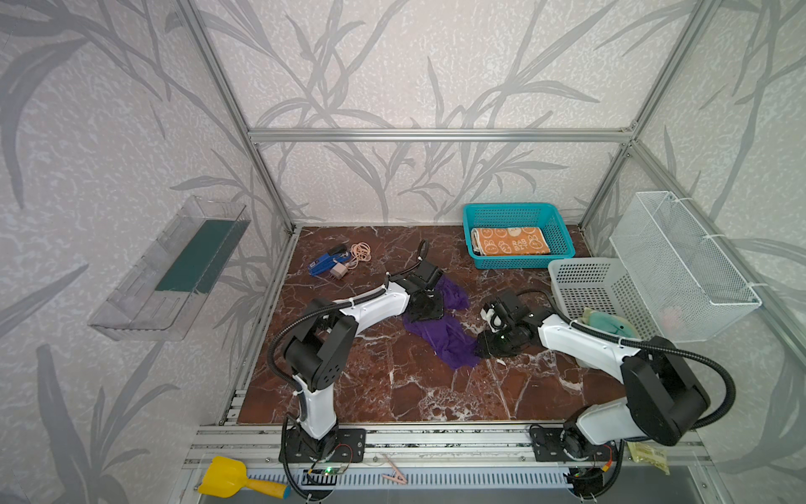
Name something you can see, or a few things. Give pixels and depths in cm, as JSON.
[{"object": "purple cloth", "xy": [447, 337], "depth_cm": 90.2}, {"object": "orange patterned towel", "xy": [488, 241], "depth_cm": 114.0}, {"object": "white plastic laundry basket", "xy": [571, 286], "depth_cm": 106.4}, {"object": "teal plastic basket", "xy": [545, 216], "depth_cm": 119.5}, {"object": "beige rubber bands", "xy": [360, 251], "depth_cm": 114.7}]
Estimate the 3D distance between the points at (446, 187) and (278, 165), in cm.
59.8
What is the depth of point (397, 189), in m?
1.165
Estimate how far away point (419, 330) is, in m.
0.940
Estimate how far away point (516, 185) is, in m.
1.158
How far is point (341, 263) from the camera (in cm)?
109.5
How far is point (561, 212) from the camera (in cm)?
125.7
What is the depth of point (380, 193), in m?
1.176
